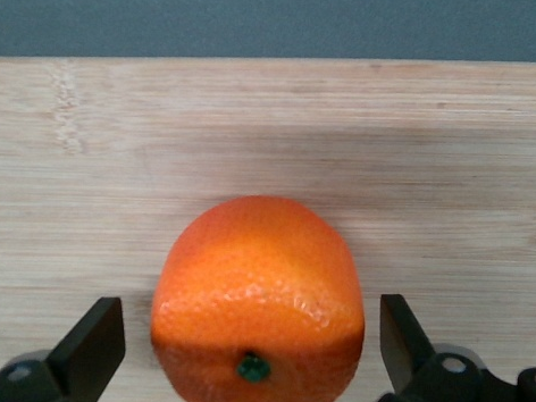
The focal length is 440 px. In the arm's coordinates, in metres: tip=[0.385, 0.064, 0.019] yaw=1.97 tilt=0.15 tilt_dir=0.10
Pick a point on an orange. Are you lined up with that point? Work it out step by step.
Orange: at (259, 309)
Spot straight below the gripper: (253, 324)
Error right in the picture ≈ 0.007 m
Error up in the picture ≈ 0.031 m
Picture right, in the arm's axes = (cos(yaw), sin(yaw)) = (cos(1.97), sin(1.97)) = (-0.389, 0.921)
Picture up, in the arm's axes = (-sin(yaw), cos(yaw)) = (-0.921, -0.389)
Move = error right * picture right + error up * picture up = 0.007 * (-0.389, 0.921) + 0.031 * (-0.921, -0.389) = (-0.031, -0.006) m
Target = tip + move = (0.385, 0.064) + (-0.031, -0.006) = (0.354, 0.058) m
Length of the move = sqrt((-0.031)^2 + (-0.006)^2) = 0.032 m
Lined up (within 0.02 m)? 0.032 >= 0.02, so no
